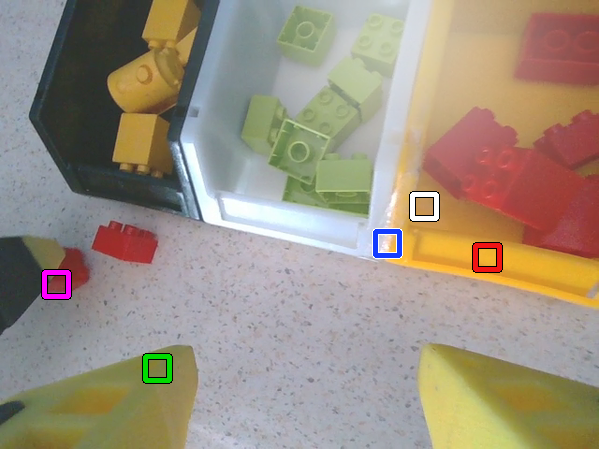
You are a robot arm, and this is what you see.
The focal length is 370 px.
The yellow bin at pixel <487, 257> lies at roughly 0.191m from the camera.
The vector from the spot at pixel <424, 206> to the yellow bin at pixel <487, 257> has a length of 0.059m.
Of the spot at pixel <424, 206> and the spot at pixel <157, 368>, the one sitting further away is the spot at pixel <424, 206>.
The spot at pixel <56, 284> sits 0.281m from the camera.
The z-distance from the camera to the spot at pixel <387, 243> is 0.202m.
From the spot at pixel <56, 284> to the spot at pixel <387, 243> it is 0.252m.
